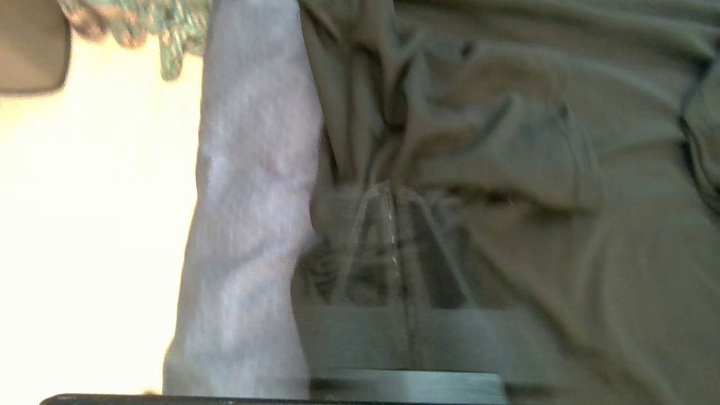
What's the z-distance of the point at 325,44 from the camera? I need it in centimeters.
approx. 23.7 centimetres
What distance is the point at 305,160 from the camera at? I need it in centimeters.
approx. 23.5 centimetres
Q: distance between the point at 283,141 and the point at 694,332? I need it in centimeters.
approx. 29.8 centimetres
Could you tell me how far apart the point at 325,44 and the point at 305,160 really are? I need it in centimeters.
approx. 7.7 centimetres
What depth would a depth sensor at the camera report for the point at 566,237? I need it in centimeters.
approx. 23.7 centimetres
If I drew a straight line from the point at 566,237 to the point at 310,109, how long would it be? I need it in centimeters.
approx. 18.7 centimetres
Depth reading at the point at 694,332? I need it in centimeters.
approx. 23.7 centimetres
I want to know how far the point at 701,271 is from the camera. I need it in centimeters.
approx. 24.9 centimetres
